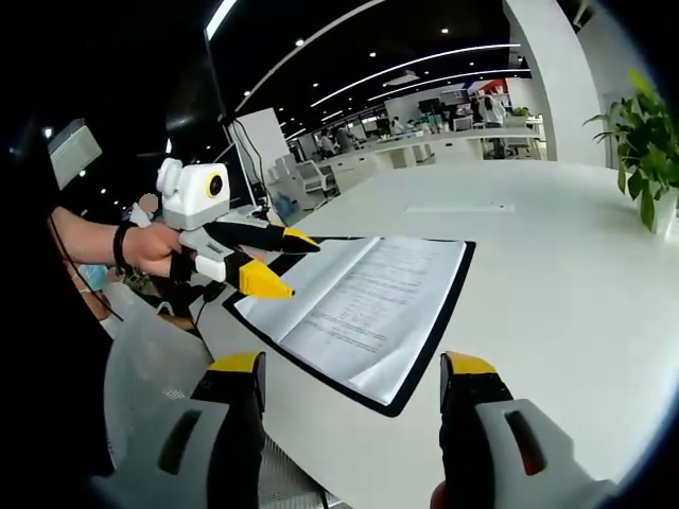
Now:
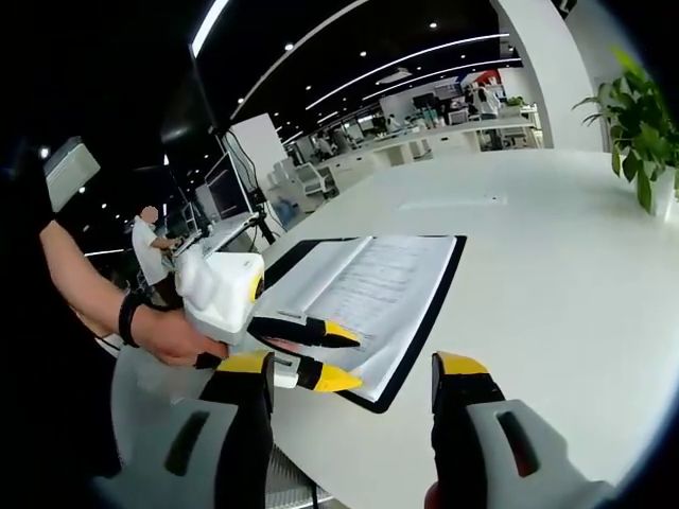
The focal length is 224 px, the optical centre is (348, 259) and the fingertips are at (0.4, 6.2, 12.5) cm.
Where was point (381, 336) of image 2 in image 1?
[392, 337]
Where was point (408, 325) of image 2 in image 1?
[421, 327]
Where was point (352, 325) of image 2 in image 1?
[362, 324]
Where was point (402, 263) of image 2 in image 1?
[412, 265]
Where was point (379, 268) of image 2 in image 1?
[389, 269]
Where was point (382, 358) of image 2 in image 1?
[394, 360]
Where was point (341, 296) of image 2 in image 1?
[349, 295]
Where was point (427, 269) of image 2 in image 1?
[437, 273]
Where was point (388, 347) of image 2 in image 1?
[401, 349]
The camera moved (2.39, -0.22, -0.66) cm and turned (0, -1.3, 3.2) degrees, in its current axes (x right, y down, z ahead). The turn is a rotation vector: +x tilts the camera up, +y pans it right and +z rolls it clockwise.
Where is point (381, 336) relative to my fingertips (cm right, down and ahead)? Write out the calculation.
Match in image 1: (392, 337)
Lens distortion: too large to triangulate
Depth ≈ 25.0 cm
Right of the camera ≈ 3.8 cm
Down from the camera ≈ 9.1 cm
Offset = (right, down, depth) - fingertips = (3.8, 9.1, 25.0) - (0.4, 6.2, 12.5) = (3.4, 2.9, 12.5) cm
Would closing now pinch that exact spot? no
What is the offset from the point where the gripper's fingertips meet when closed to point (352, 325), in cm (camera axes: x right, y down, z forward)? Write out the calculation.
Match in image 1: (362, 324)
Lens distortion: small
Corrected for the turn = (362, 324) rotated by (0, 1.3, -3.2) degrees = (371, 323)
Shift in x = 371 - 352 = 19 px
Pixels from centre = 371 - 348 = 23 px
Depth = (focal length · move right - pixels from centre · move ahead) / shift = (224 · 2.39 - 23 · (-0.66)) / 19 = (535.36 - (-15.18)) / 19 = 550.54 / 19 = 29.0 cm
Right of the camera ≈ 0.6 cm
Down from the camera ≈ 8.7 cm
Offset = (right, down, depth) - fingertips = (0.6, 8.7, 29.0) - (0.4, 6.2, 12.5) = (0.2, 2.5, 16.5) cm
Would closing now pinch that exact spot? no
